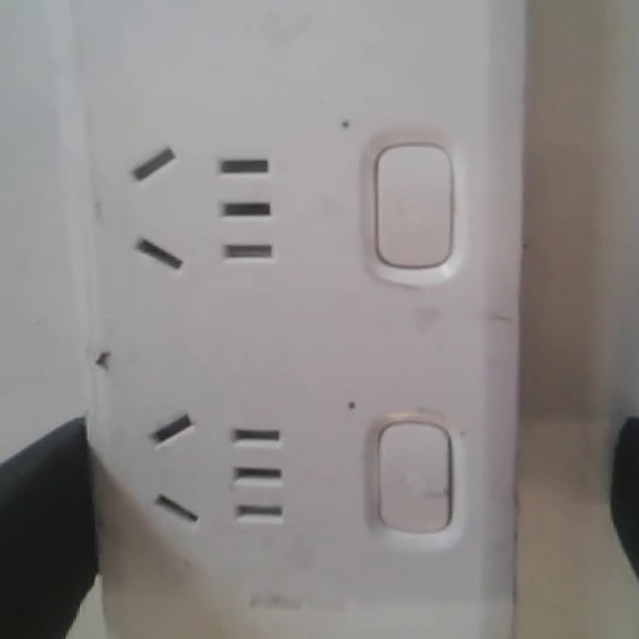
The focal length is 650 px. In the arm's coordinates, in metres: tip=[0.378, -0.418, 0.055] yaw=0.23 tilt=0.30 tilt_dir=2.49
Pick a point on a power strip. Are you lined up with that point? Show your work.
Power strip: pixel (292, 334)
Spot straight below the gripper: (364, 464)
Gap right in the image ≈ -0.007 m
Gap up in the image ≈ 0.028 m
Image right, in the arm's axes = (cos(yaw), sin(yaw)) = (cos(0.23), sin(0.23)) = (0.974, 0.228)
Image up, in the arm's axes = (-sin(yaw), cos(yaw)) = (-0.228, 0.974)
Move = gap right × image right + gap up × image up = -0.007 × (0.974, 0.228) + 0.028 × (-0.228, 0.974) = (-0.013, 0.026) m
New position = tip + move = (0.378, -0.418) + (-0.013, 0.026) = (0.365, -0.392) m
Distance to move = √((-0.013)² + 0.026²) = 0.029 m
Lined up (within 0.02 m)? 0.029 ≥ 0.02, so no
